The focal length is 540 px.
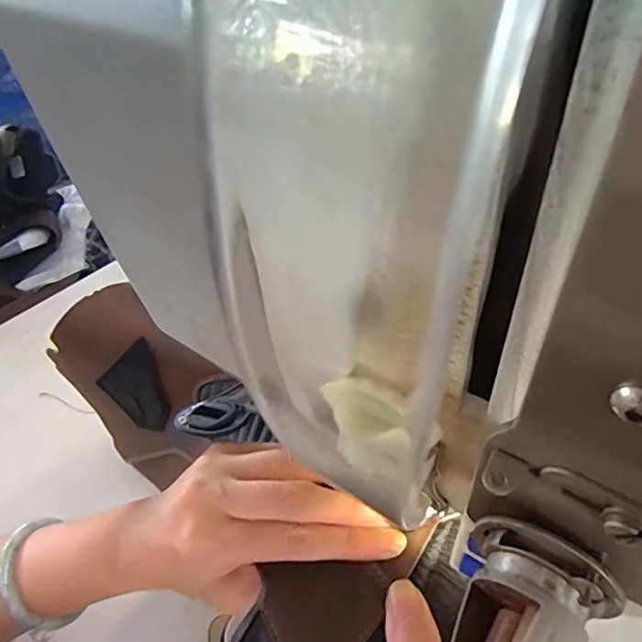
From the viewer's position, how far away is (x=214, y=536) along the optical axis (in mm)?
227

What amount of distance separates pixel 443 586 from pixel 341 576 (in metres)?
0.042

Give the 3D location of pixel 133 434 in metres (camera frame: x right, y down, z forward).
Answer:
(-0.149, 0.090, 0.425)

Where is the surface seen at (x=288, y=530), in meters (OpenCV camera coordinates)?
(-0.014, 0.090, 0.229)

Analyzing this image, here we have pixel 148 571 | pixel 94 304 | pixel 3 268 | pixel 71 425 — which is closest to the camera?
pixel 148 571

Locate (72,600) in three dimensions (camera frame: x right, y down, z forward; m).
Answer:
(-0.133, 0.150, 0.287)

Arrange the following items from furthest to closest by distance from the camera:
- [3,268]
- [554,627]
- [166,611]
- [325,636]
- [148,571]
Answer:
1. [3,268]
2. [166,611]
3. [148,571]
4. [325,636]
5. [554,627]

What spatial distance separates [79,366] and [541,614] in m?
0.362

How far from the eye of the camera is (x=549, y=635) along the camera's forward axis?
0.303 ft

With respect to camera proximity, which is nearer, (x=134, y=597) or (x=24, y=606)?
(x=24, y=606)

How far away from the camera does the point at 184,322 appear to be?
0.156m

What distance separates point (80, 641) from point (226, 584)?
0.228 meters

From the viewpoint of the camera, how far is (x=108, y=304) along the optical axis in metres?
0.358

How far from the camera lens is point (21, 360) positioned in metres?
0.605

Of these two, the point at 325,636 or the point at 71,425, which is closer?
the point at 325,636

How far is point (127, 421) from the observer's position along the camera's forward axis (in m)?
0.421

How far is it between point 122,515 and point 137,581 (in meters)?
0.034

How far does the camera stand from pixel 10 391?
1.879ft

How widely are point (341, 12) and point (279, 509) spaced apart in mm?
203

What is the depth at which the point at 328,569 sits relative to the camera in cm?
23.2

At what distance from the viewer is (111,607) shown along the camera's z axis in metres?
0.405

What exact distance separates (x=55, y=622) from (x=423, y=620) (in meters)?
0.218

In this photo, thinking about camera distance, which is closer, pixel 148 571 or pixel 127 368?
pixel 148 571
